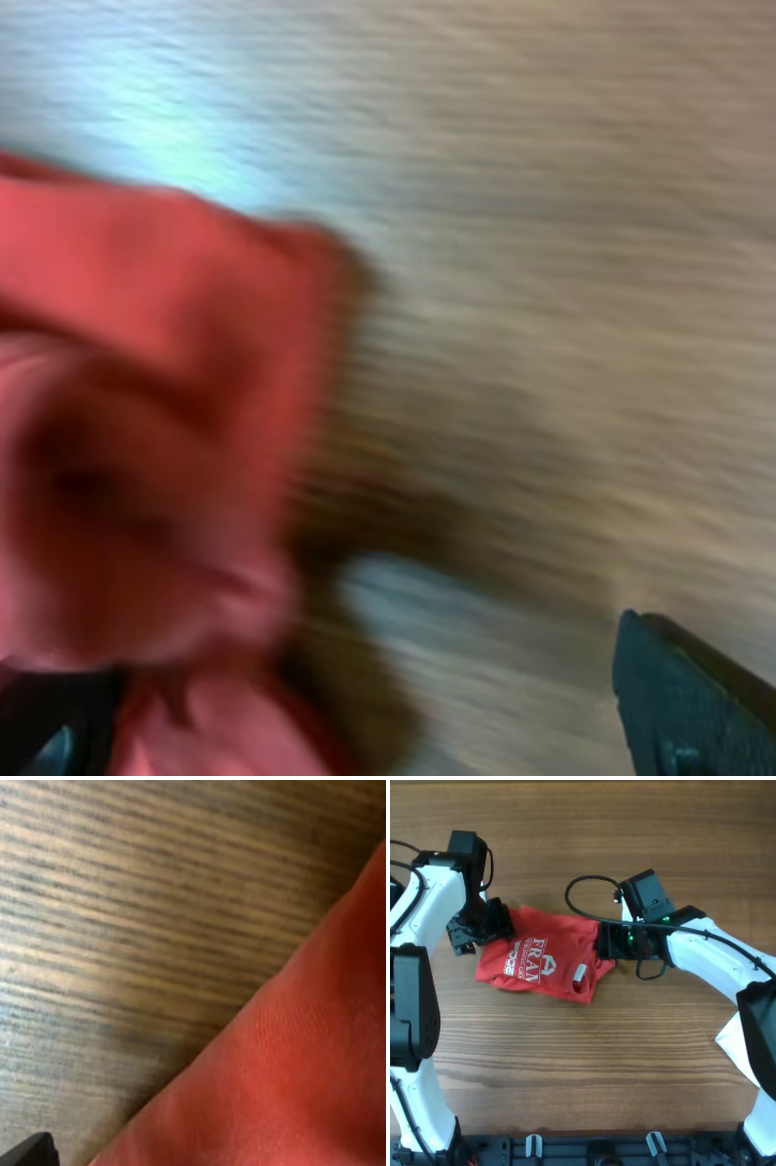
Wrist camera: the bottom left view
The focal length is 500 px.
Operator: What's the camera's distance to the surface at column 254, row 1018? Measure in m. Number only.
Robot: 0.094
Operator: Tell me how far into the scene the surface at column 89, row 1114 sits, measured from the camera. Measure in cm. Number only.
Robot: 12.6
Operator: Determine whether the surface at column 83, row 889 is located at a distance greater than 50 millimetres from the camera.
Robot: yes
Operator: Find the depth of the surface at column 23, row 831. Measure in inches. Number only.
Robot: 3.7
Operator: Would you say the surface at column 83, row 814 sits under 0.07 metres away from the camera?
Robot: no
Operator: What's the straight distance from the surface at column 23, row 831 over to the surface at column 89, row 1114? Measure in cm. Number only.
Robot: 6.9
